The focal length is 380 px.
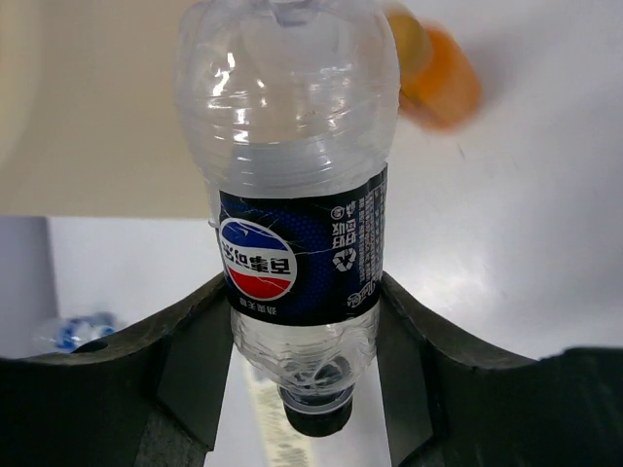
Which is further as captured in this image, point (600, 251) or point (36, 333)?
point (36, 333)

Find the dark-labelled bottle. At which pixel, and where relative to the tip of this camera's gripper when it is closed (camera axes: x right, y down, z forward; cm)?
[292, 127], offset (0.0, -4.3, -6.2)

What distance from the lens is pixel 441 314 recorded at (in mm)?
330

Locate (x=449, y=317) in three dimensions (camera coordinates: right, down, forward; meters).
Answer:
(0.110, 0.074, 0.326)

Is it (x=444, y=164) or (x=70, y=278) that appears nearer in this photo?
(x=444, y=164)

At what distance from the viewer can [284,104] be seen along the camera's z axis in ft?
0.286

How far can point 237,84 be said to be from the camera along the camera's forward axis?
0.289ft

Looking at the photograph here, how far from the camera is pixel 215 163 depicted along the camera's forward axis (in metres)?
0.095

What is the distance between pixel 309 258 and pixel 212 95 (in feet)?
0.152

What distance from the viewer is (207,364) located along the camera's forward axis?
106mm

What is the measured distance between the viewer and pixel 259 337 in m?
0.118

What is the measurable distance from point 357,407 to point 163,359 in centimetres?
33.5

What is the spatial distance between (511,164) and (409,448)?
0.899ft

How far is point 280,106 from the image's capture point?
0.286 feet

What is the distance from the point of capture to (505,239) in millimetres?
303

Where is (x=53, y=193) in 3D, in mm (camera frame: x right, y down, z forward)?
(-187, -26, 265)

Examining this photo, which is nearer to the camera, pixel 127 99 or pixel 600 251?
pixel 127 99

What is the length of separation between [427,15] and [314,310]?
1.135 feet
